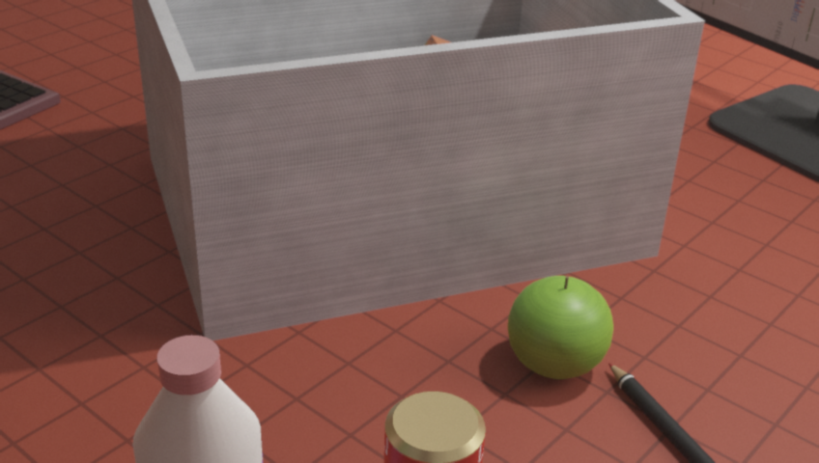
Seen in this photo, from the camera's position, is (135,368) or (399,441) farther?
(135,368)

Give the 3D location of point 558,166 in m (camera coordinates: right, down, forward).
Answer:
(0.119, -0.052, 0.827)

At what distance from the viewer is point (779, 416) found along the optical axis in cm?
75.2

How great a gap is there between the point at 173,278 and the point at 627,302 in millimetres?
378

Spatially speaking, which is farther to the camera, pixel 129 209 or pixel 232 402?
pixel 129 209

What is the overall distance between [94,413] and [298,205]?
0.21 meters

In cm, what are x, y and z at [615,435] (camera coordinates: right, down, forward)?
(14.5, 14.3, 73.0)

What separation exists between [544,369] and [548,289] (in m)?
0.06

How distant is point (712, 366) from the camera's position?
0.80 meters

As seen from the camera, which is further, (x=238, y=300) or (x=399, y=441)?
(x=238, y=300)

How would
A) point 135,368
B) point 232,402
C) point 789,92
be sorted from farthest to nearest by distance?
point 789,92 > point 135,368 > point 232,402

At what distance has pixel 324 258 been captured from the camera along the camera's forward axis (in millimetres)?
796

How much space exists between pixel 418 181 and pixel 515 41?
127mm

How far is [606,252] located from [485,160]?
16.4cm

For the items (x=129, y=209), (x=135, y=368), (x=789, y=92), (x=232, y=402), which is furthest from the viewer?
(x=789, y=92)

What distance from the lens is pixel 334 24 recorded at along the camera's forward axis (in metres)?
1.01

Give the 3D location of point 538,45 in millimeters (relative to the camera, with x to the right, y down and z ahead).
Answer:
(94, -136, 759)

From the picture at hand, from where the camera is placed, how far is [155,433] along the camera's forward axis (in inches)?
20.40

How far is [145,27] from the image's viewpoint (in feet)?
2.82

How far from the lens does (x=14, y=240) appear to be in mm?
907

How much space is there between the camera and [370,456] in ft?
2.31

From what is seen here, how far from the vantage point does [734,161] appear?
106.9cm

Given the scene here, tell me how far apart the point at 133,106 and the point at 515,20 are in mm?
420
